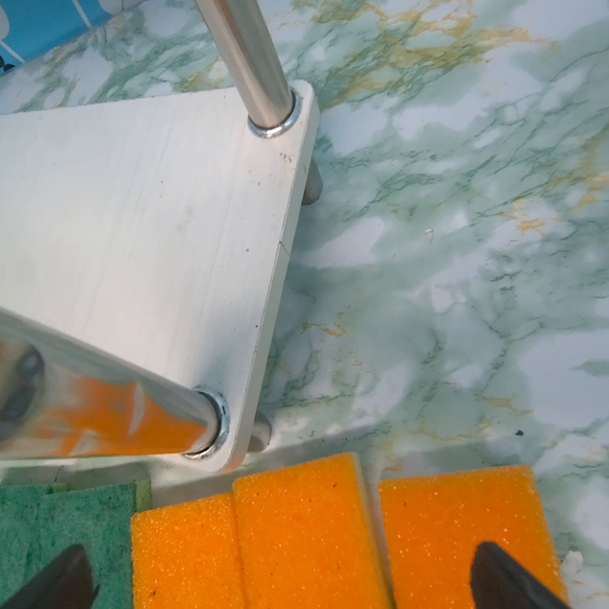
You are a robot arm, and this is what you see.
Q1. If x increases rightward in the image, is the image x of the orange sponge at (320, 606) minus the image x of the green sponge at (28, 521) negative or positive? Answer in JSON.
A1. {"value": "positive"}

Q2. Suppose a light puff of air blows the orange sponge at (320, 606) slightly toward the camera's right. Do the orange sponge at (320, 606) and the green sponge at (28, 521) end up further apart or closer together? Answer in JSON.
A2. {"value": "further apart"}

